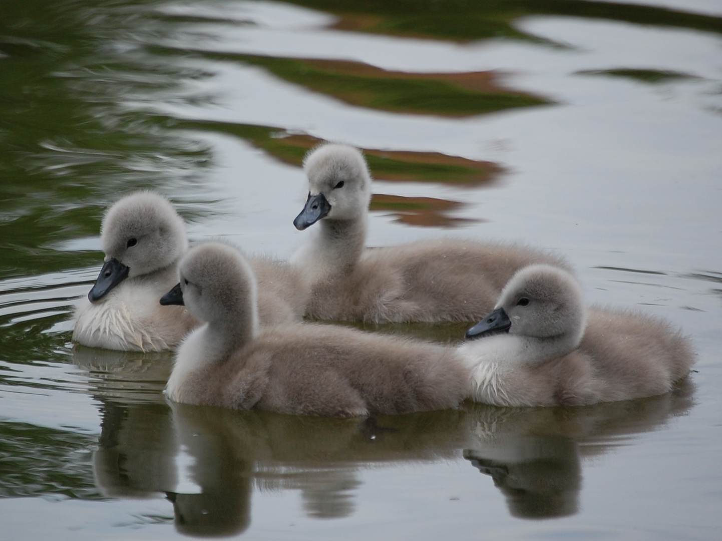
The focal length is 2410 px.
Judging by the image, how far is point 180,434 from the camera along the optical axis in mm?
10503

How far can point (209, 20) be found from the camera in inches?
1172

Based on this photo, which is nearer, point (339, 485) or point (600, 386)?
point (339, 485)

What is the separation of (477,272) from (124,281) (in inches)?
87.2

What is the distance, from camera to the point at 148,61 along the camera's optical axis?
26306mm

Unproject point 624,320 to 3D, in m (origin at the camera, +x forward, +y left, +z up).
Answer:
(12.25, -1.34, -0.26)

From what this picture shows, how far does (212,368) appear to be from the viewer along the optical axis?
1130 cm

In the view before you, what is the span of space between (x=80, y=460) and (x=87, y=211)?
7.88 meters

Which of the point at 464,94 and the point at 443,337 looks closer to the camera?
the point at 443,337

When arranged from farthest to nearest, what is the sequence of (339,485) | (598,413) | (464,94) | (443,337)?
(464,94), (443,337), (598,413), (339,485)

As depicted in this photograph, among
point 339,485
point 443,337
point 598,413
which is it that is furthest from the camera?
point 443,337

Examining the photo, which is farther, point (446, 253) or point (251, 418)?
point (446, 253)

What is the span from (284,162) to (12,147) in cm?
234

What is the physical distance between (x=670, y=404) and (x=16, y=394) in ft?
10.0

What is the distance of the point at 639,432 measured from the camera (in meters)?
10.5

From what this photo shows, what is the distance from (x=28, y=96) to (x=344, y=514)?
50.8 feet

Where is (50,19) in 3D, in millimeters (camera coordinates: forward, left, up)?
(29421, 3777, 3056)

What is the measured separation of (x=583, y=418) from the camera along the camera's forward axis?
10941 millimetres

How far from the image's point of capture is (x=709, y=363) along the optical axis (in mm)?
12477

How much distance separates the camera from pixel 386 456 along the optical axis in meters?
9.92

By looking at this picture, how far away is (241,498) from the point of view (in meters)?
9.08

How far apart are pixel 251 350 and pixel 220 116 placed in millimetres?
11424

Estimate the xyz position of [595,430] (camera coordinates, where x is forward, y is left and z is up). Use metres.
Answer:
(10.64, -1.03, -0.70)
